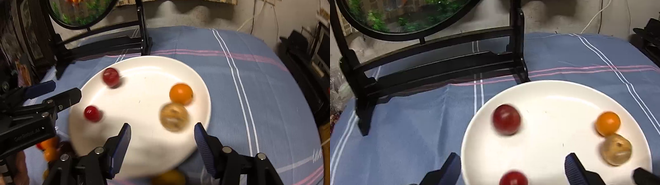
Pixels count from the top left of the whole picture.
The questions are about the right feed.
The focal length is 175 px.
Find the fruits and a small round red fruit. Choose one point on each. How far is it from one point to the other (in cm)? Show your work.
Fruits: at (608, 123), depth ≈ 22.2 cm
Small round red fruit: at (513, 183), depth ≈ 17.2 cm
Difference across the image ≈ 14.7 cm
Depth difference = 22.2 - 17.2 = 5.0 cm
Total distance = √(difference across the image² + depth difference²) = √(14.7² + 5.0²) = 15.5 cm
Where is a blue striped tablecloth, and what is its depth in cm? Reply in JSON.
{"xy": [541, 62], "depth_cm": 37.7}
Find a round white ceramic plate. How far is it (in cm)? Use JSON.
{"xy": [557, 99], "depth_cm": 28.7}
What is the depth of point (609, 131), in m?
0.22
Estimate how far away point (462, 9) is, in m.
0.24
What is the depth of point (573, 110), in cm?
27.6
